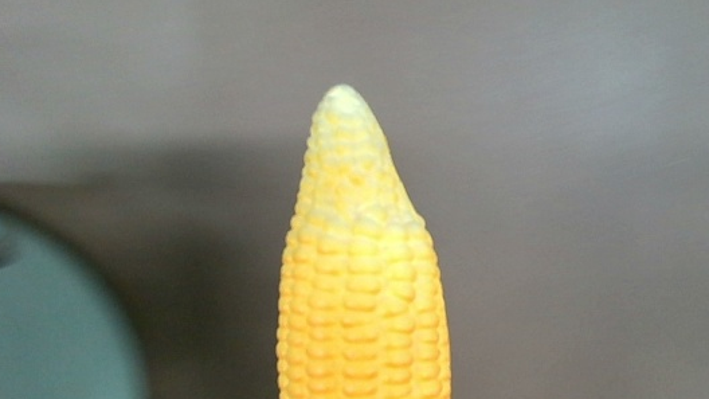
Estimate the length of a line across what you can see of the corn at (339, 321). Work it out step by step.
True size ≈ 3.9 cm
Opposite edges: (278, 324), (445, 316)
Size in the image = sqrt((445 - 278)^2 + (324 - 316)^2) = 167 px
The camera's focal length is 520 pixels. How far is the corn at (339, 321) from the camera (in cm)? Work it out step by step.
Depth = focal length * true size / size in the image = 520 * 3.9 / 167 = 12.1 cm
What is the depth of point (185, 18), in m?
0.303
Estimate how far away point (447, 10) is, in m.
0.305
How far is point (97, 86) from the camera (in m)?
0.310
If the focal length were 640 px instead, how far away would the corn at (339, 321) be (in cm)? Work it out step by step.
Depth = focal length * true size / size in the image = 640 * 3.9 / 167 = 14.9 cm
